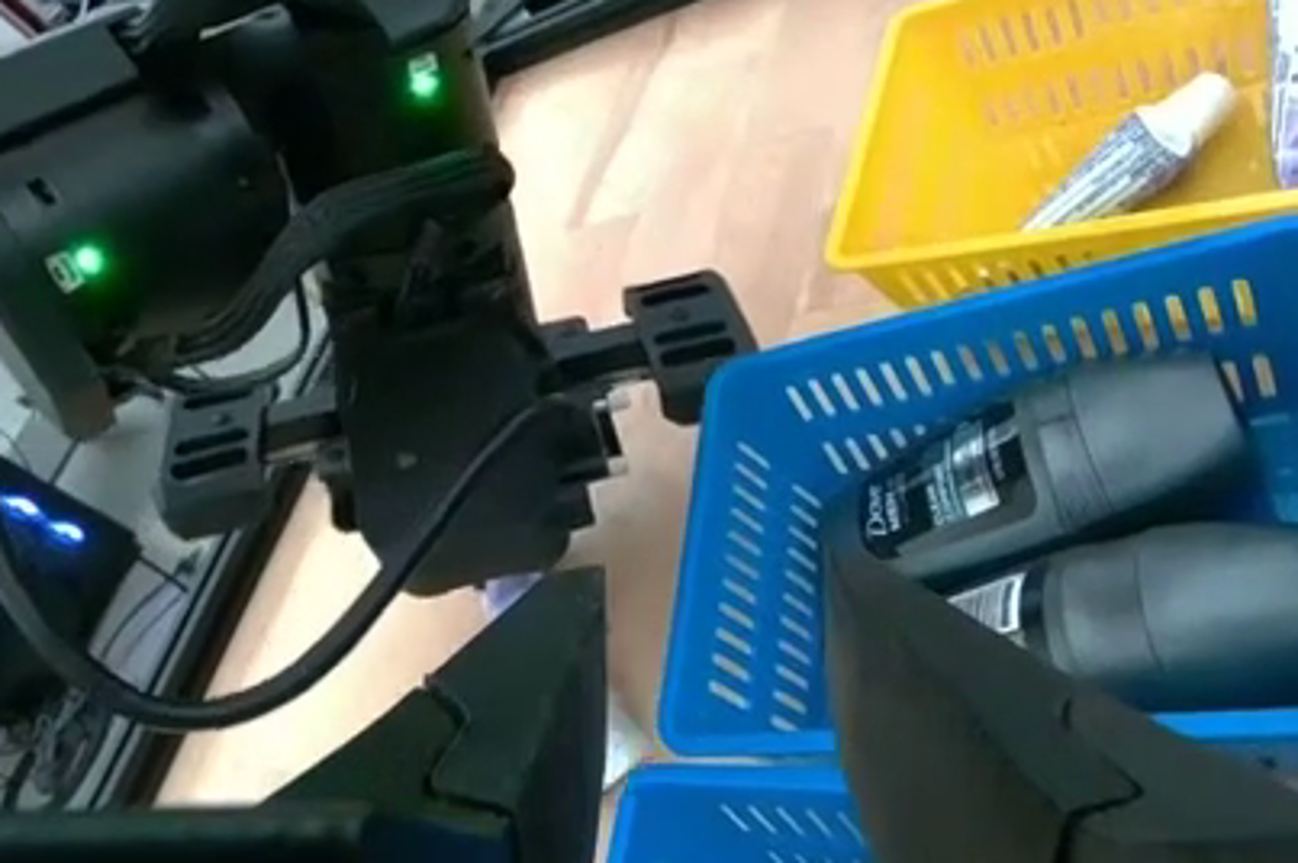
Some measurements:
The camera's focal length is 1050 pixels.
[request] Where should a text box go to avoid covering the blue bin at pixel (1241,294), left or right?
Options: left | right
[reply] left
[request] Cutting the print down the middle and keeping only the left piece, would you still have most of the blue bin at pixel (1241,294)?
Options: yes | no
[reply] no
